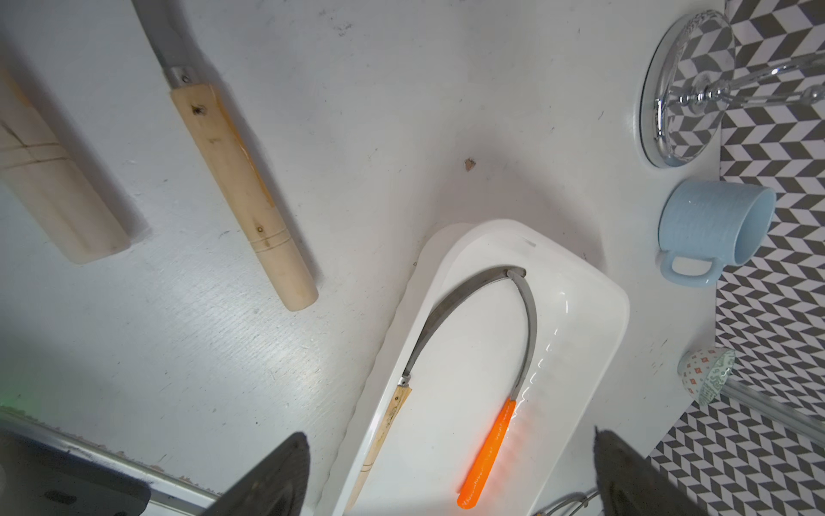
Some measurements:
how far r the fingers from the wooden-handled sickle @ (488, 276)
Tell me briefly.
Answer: Around 21.8 cm, I'd say.
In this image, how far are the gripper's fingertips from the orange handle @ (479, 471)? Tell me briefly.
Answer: My estimate: 34.9 cm.
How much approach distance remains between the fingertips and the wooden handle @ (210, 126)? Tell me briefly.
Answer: The wooden handle @ (210, 126): 11.4 cm.
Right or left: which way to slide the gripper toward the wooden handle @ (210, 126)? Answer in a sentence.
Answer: For the wooden handle @ (210, 126), it's left.
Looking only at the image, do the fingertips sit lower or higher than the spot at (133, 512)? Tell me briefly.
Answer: The fingertips are higher in the image.
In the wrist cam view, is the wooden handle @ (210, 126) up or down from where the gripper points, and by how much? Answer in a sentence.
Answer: Nudge it 8.5 cm up.
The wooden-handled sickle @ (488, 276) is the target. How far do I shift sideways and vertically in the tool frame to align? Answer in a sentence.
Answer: It's 5.4 cm right and 4.9 cm down in the gripper's frame.
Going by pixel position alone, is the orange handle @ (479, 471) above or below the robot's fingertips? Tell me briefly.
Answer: The orange handle @ (479, 471) appears below the robot's fingertips in the photo.
